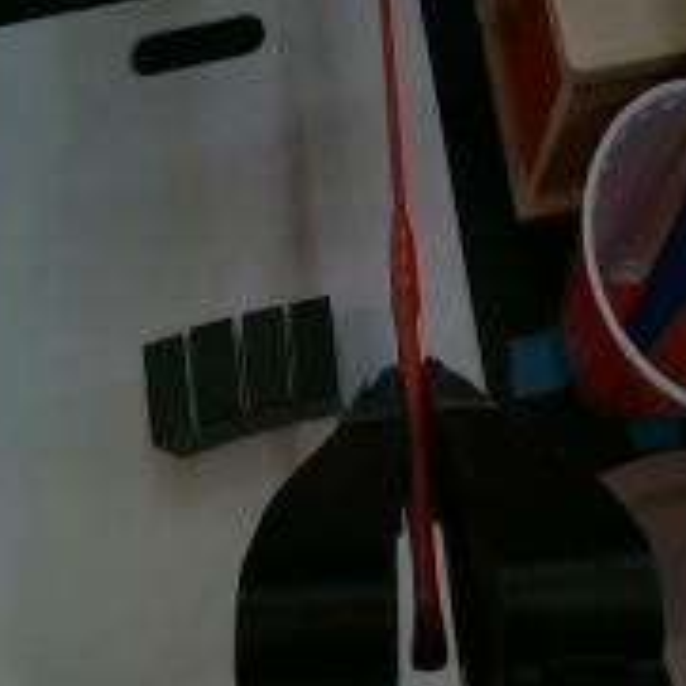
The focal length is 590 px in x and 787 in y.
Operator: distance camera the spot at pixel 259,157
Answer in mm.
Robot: 351 millimeters
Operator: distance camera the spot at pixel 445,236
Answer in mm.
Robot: 328 millimeters
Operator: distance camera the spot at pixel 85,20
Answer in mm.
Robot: 383 millimeters
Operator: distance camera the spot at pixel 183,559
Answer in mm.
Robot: 304 millimeters
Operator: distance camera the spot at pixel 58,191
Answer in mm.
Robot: 357 millimeters
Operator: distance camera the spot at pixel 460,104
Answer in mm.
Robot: 348 millimeters
